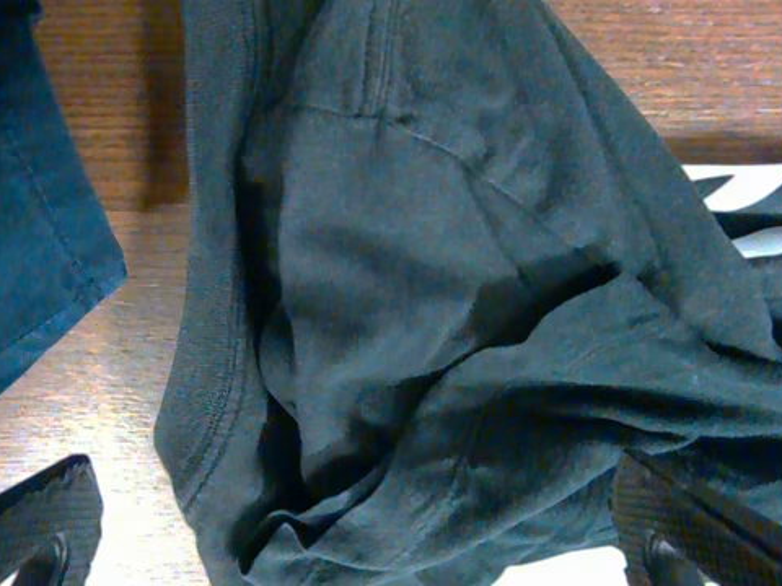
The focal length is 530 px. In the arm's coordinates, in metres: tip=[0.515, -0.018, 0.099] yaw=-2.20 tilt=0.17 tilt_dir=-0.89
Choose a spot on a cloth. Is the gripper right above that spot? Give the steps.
Cloth: at (483, 310)
Going straight down, the gripper lands at: (347, 333)
Gap right in the image ≈ 0.044 m
Gap up in the image ≈ 0.005 m
Image right, in the arm's axes = (cos(yaw), sin(yaw)) = (cos(-2.20), sin(-2.20)) = (-0.589, -0.808)
Image up, in the arm's axes = (-sin(yaw), cos(yaw)) = (0.808, -0.589)
Move = gap right * image right + gap up * image up = 0.044 * (-0.589, -0.808) + 0.005 * (0.808, -0.589) = (-0.022, -0.038) m
New position = tip + move = (0.515, -0.018) + (-0.022, -0.038) = (0.493, -0.056) m
Length of the move = sqrt((-0.022)^2 + (-0.038)^2) = 0.044 m
Lined up (within 0.02 m)? 0.044 >= 0.02, so no
